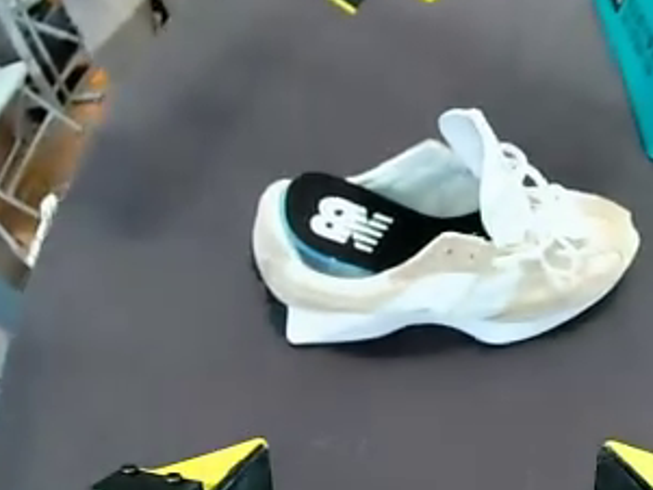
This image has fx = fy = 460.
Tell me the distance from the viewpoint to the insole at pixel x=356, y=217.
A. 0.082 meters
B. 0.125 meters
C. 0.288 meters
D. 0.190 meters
C
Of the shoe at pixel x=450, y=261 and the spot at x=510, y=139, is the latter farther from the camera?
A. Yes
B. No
A
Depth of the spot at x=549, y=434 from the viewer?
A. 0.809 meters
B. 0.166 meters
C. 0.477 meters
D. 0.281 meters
D
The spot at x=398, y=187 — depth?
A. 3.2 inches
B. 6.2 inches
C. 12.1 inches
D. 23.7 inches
C
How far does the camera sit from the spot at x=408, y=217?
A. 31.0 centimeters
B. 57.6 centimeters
A
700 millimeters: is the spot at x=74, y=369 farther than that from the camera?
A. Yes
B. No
B
